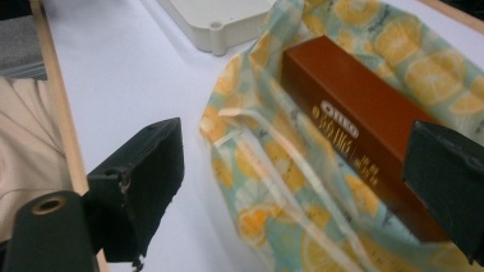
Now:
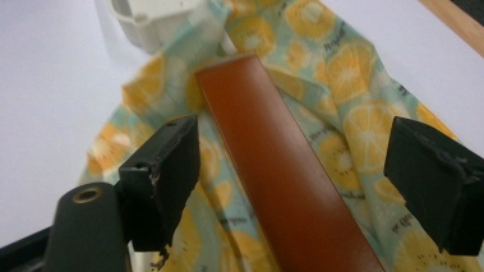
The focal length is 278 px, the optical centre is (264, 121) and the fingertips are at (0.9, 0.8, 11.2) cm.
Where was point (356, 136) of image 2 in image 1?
[420, 80]
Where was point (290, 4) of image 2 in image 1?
[337, 0]
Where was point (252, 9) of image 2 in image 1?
[310, 6]
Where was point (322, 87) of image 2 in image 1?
[376, 58]
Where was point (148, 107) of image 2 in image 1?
[260, 75]
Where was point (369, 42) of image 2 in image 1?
[412, 14]
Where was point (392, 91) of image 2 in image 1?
[442, 42]
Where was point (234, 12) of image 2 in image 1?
[304, 4]
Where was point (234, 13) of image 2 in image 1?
[304, 5]
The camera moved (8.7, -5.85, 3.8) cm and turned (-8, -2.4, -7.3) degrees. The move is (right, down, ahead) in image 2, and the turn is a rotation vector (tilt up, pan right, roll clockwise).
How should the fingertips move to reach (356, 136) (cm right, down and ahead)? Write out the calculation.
Match in image 1: (420, 80)
Lens distortion: small
Corrected for the turn = (420, 80) rotated by (8, 2.4, 7.3) degrees = (447, 60)
Shift in x = 447 − 356 = 91 px
Pixels from centre = 447 − 264 = 183 px
Depth = (focal length × move right − pixels from centre × move ahead) / shift = (278 × 8.7 − 183 × 3.8) / 91 = (2418.6 − 695.4) / 91 = 1723.2 / 91 = 18.9 cm
Right of the camera = (x − centre x) × depth / focal length = (356 − 264) × 18.9 / 278 = 6.3 cm
Down from the camera = (y − centre y) × depth / focal length = (136 − 121) × 18.9 / 278 = 1.0 cm
From the fingertips = (right, down, depth) − fingertips = (6.3, 1.0, 18.9) − (0.9, 0.8, 11.2) = (5.4, 0.2, 7.7) cm
Between the fingers? no
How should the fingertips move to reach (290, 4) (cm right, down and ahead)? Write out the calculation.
Match in image 1: (337, 0)
Lens distortion: small
Corrected for the turn = (337, 0) rotated by (8, 2.4, 7.3) degrees = (374, -39)
Shift in x = 374 − 290 = 84 px
Pixels from centre = 374 − 264 = 110 px
Depth = (focal length × move right − pixels from centre × move ahead) / shift = (278 × 8.7 − 110 × 3.8) / 84 = (2418.6 − 418) / 84 = 2000.6 / 84 = 23.8 cm
Right of the camera = (x − centre x) × depth / focal length = (290 − 264) × 23.8 / 278 = 2.2 cm
Down from the camera = (y − centre y) × depth / focal length = (4 − 121) × 23.8 / 278 = -10.0 cm
From the fingertips = (right, down, depth) − fingertips = (2.2, -10.0, 23.8) − (0.9, 0.8, 11.2) = (1.3, -10.8, 12.6) cm
Between the fingers? no
